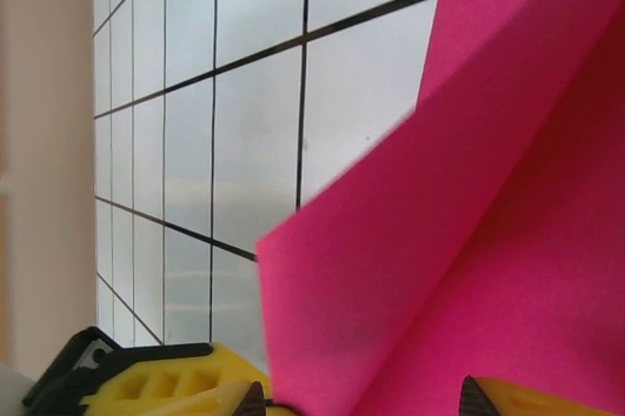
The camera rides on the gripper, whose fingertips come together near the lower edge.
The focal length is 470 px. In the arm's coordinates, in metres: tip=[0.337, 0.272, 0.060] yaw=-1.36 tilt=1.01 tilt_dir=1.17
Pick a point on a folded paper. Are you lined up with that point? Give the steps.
Folded paper: pixel (518, 253)
Where the gripper would land if lowered straight down: (504, 366)
Offset right in the picture ≈ 0.006 m
Offset up in the picture ≈ 0.029 m
Picture right, in the arm's axes = (cos(yaw), sin(yaw)) = (cos(-1.36), sin(-1.36)) = (0.209, -0.978)
Picture up, in the arm's axes = (-sin(yaw), cos(yaw)) = (0.978, 0.209)
Move = offset right × picture right + offset up × picture up = 0.006 × (0.209, -0.978) + 0.029 × (0.978, 0.209) = (0.030, 0.000) m
Goal = tip + move = (0.337, 0.272) + (0.030, 0.000) = (0.367, 0.272) m
Length of the move = √(0.030² + 0.000²) = 0.030 m
Lined up (within 0.02 m)? 0.030 ≥ 0.02, so no
